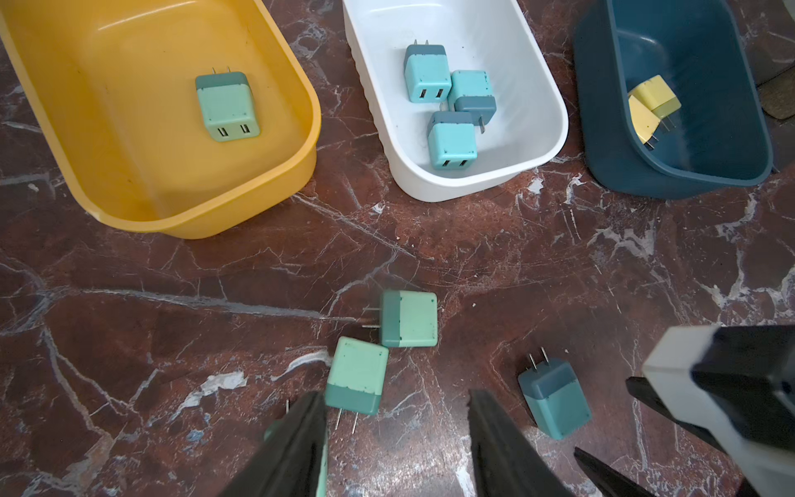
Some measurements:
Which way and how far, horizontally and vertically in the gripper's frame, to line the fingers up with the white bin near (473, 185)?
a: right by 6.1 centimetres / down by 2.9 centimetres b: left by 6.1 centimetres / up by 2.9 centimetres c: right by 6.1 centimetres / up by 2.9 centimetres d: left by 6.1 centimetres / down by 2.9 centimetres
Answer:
c
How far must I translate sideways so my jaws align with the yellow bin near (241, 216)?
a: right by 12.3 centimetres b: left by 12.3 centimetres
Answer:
b
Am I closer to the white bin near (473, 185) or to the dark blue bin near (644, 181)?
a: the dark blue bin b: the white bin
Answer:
b
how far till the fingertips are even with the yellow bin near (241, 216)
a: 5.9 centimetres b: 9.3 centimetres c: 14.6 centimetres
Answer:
c
